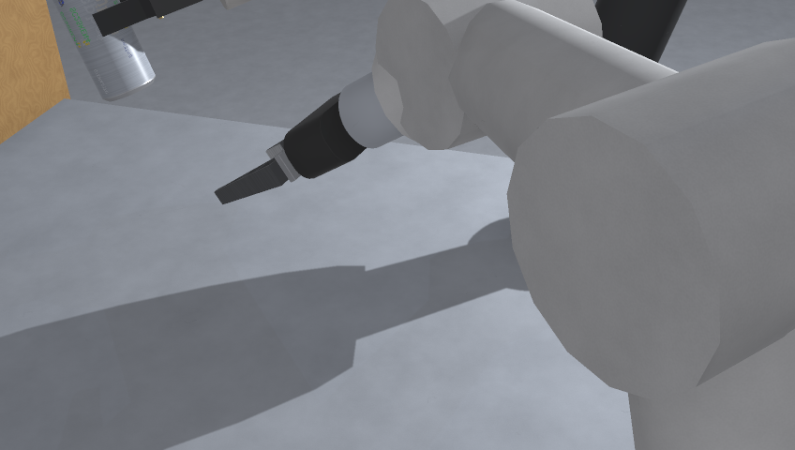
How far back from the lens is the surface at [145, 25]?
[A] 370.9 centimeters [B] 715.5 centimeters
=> A
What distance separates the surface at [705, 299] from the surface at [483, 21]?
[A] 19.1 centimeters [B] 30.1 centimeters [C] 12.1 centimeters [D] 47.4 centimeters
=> B
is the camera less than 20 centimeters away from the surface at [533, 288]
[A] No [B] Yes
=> A
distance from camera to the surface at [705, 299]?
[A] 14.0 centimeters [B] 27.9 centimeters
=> B
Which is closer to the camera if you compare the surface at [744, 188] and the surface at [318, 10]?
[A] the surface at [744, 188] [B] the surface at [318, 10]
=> A
